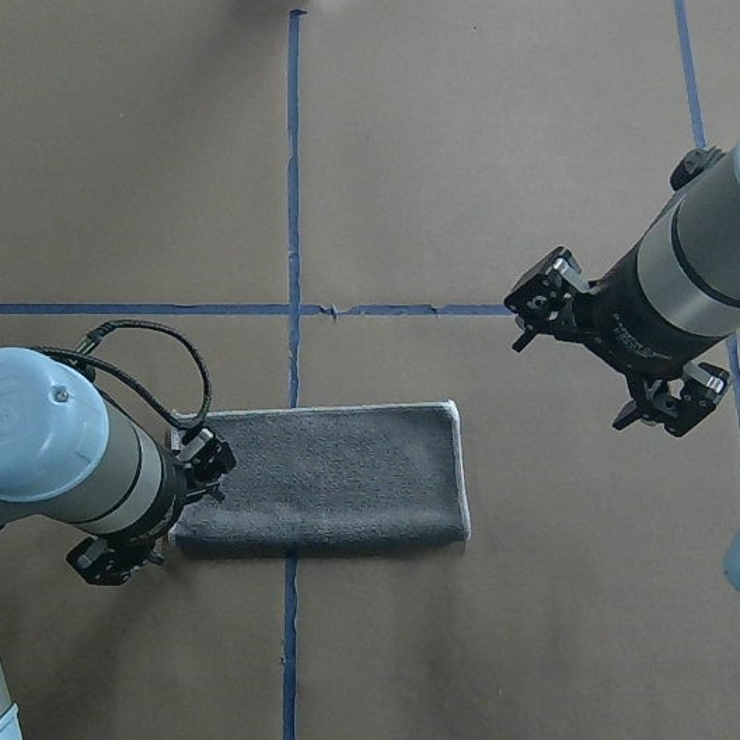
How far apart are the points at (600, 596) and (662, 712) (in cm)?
10.0
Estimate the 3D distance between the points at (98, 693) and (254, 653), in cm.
12.7
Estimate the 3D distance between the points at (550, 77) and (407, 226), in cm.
22.7
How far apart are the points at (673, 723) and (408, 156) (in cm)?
56.4
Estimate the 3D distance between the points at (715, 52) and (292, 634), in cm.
72.9
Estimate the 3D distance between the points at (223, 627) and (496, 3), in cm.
70.1
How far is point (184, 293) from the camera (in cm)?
90.2
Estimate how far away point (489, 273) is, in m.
0.91
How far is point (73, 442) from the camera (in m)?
0.49
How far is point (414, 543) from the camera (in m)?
0.82
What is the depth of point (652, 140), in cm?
96.9
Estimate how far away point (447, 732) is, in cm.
76.6
